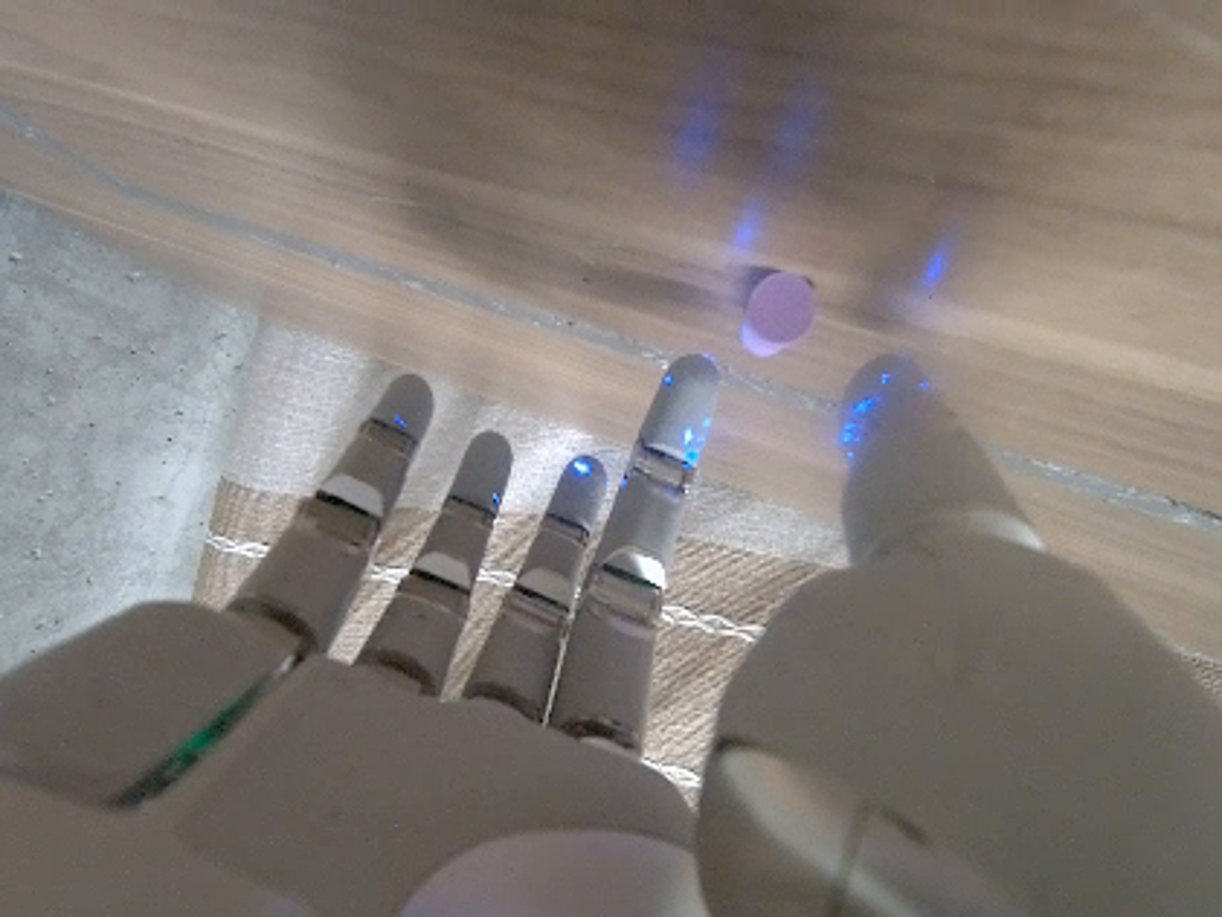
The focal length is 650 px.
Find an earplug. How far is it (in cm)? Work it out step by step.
Position in the image: (776, 306)
Opposite edges: (744, 307), (815, 322)
Apparent span = √((815 − 744)² + (322 − 307)²) = 73 px
Real span ≈ 1.5 cm
Depth = focal length × real span / apparent span = 650 × 1.5 / 73 = 13.4 cm
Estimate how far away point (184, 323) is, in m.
0.560
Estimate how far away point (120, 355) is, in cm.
51.9
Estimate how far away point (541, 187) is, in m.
0.139
